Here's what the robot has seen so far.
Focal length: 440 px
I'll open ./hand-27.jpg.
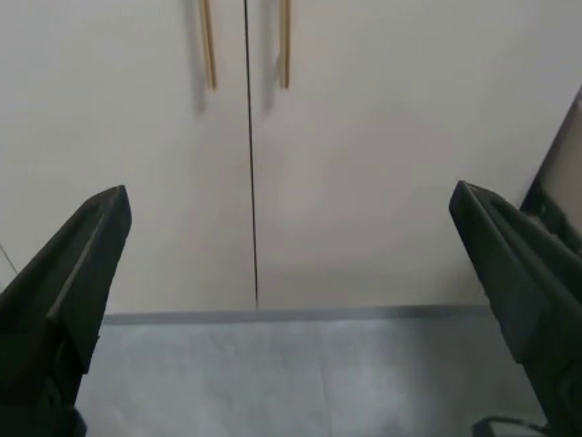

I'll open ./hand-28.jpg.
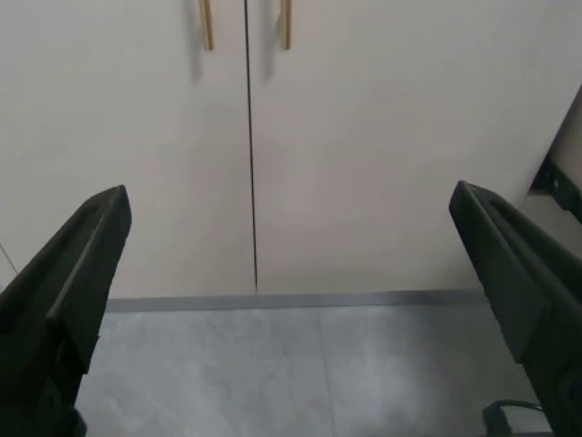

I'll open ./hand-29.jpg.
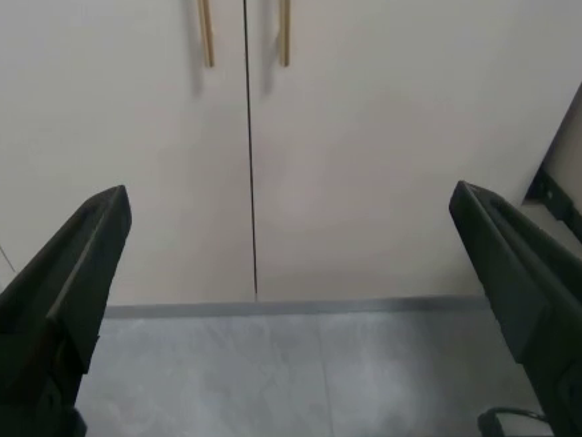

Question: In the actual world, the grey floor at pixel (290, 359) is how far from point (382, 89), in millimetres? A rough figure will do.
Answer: 535 mm.

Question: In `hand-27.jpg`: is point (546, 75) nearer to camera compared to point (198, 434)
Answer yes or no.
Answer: Yes.

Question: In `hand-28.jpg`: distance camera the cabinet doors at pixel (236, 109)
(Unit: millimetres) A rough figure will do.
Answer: 534 mm.

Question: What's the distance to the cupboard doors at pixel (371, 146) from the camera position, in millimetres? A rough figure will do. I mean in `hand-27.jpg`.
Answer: 586 mm.

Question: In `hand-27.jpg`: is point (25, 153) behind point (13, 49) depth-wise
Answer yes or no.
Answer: Yes.

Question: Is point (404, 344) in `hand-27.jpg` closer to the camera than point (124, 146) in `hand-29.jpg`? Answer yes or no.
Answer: No.

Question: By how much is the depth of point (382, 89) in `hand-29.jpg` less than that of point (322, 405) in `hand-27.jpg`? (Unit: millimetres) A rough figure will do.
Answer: 274 mm.

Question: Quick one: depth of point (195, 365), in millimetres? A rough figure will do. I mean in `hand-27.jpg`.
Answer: 844 mm.

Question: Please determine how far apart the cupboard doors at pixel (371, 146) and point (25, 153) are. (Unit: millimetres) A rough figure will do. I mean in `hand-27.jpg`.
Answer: 459 mm.

